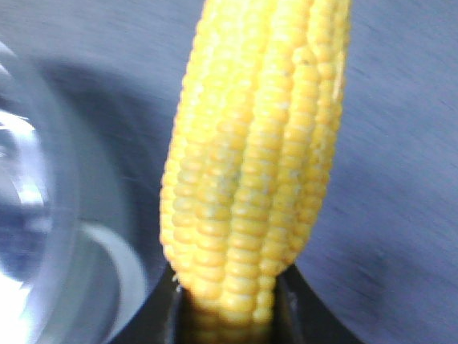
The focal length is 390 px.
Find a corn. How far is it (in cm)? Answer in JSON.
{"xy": [245, 177], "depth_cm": 9.0}
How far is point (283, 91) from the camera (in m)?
0.090
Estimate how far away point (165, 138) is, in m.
0.343
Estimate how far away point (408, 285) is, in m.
0.308
